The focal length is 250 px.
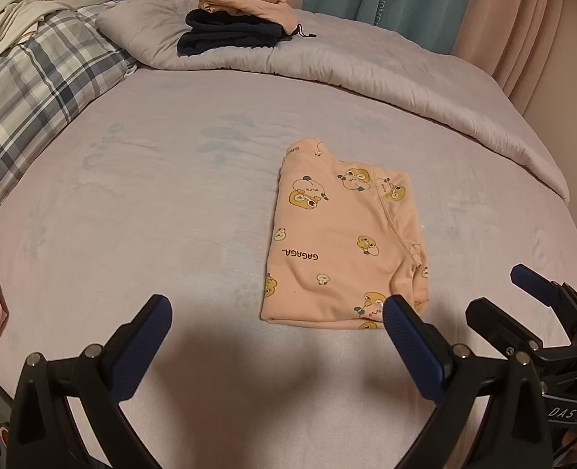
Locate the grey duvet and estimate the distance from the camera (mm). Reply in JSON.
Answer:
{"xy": [362, 67], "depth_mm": 490}

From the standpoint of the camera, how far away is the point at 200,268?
0.857 feet

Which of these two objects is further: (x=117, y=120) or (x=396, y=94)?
(x=396, y=94)

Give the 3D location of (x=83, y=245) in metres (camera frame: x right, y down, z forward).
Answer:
(-0.261, 0.017, 0.246)

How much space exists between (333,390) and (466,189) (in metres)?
0.435

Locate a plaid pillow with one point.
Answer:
[24, 88]

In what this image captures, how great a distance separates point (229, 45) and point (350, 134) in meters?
0.394

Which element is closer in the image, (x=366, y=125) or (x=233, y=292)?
(x=233, y=292)

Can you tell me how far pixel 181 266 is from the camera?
0.848 feet

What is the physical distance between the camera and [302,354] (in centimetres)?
22.6

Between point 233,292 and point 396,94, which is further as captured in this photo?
point 396,94

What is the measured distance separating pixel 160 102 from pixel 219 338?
1.545 ft

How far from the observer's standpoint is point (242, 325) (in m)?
0.235

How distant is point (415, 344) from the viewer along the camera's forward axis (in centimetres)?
8.3

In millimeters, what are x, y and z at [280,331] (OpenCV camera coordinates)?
(-8, 95, 236)

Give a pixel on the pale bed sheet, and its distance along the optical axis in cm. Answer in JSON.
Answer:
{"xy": [136, 187], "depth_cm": 30.6}

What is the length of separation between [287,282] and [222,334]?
84mm

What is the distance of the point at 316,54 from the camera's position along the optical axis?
494mm

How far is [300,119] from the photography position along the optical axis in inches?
17.07

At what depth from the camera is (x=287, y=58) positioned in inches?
19.61
